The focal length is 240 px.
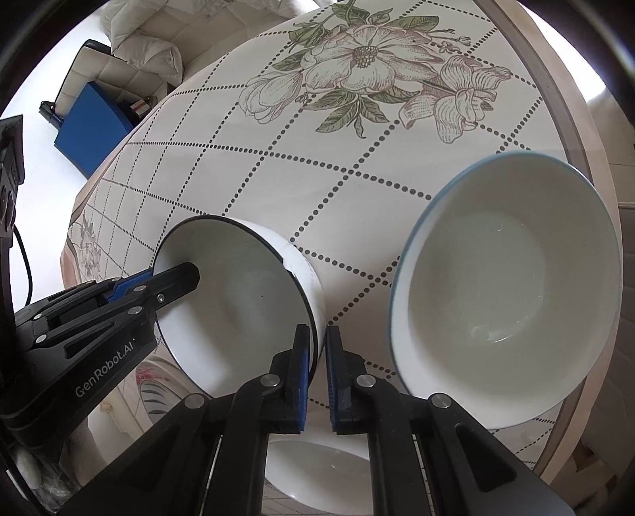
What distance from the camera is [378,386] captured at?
7.4cm

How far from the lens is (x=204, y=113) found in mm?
170

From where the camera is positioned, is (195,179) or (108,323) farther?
(195,179)

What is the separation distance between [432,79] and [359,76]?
48 mm

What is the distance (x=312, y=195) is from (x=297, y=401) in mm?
120

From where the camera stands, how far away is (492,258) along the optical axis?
117 mm

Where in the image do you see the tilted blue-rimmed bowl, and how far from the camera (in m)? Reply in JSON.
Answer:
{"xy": [511, 285], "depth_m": 0.114}

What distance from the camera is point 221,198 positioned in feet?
0.579

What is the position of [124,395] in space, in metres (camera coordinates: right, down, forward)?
(-0.470, 0.310, 0.400)

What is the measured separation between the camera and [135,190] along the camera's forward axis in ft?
0.734

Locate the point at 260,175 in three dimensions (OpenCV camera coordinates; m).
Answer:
(-0.039, -0.066, 0.161)

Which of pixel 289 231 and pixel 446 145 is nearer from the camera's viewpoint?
pixel 446 145

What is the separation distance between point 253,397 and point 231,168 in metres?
0.161

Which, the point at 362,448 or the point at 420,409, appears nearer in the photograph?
the point at 420,409

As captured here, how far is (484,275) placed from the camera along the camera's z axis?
120 millimetres

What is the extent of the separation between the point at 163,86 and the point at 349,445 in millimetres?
1078

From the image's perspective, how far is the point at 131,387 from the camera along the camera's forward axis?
0.356 metres

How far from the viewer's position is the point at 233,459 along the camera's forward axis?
0.141ft
